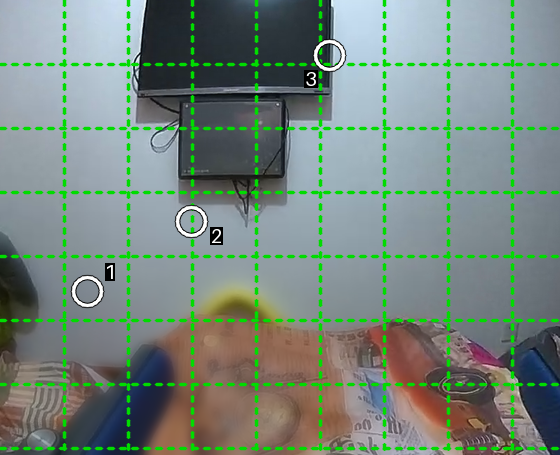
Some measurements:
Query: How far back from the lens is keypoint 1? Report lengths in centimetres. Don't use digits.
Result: one hundred sixty-five centimetres
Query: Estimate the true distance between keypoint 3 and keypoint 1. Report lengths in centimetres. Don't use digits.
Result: one hundred thirty-four centimetres
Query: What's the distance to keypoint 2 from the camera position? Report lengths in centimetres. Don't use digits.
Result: one hundred sixty-four centimetres
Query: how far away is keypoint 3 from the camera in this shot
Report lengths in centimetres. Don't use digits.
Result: one hundred fifty-three centimetres
